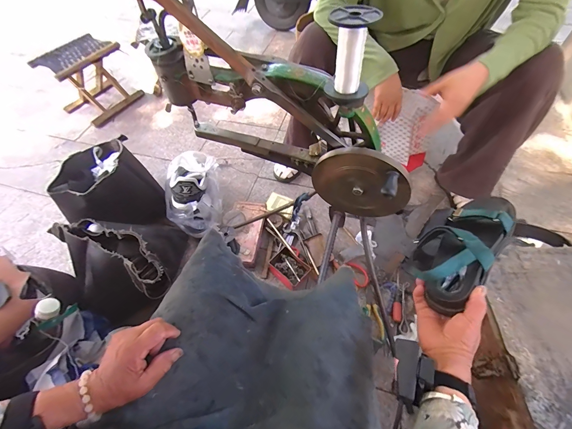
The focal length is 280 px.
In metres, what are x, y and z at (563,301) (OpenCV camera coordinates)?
(0.568, 0.179, 0.574)

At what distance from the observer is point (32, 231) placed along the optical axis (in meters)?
1.128

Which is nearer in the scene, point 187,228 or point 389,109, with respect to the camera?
point 389,109

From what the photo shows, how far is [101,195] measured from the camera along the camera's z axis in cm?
86.1

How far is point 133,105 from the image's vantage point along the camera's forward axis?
159.1 cm

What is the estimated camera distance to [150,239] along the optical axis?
72.4 cm

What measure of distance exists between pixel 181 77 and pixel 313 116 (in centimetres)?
22.6

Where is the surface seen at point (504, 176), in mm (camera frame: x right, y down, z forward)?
(800, -140, 1026)

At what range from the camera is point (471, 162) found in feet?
2.688

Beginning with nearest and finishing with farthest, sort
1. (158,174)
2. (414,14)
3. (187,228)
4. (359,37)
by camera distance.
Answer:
(359,37) → (414,14) → (187,228) → (158,174)

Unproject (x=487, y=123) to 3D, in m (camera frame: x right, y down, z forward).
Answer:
(0.540, -0.245, 0.753)

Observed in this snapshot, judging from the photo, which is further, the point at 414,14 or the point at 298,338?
the point at 414,14

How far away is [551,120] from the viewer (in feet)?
3.949

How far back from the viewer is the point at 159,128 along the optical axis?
1.415 metres

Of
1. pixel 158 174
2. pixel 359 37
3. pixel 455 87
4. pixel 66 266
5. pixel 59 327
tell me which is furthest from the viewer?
pixel 158 174

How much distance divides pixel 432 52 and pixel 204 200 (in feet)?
2.685

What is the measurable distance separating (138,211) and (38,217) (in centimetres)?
51.5

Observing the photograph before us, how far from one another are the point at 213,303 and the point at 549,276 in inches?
27.42

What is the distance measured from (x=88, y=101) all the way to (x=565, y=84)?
264.0 centimetres

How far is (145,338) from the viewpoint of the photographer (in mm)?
352

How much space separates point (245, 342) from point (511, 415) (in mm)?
492

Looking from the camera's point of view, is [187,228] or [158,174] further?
[158,174]

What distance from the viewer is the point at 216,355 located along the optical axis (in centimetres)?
40.7
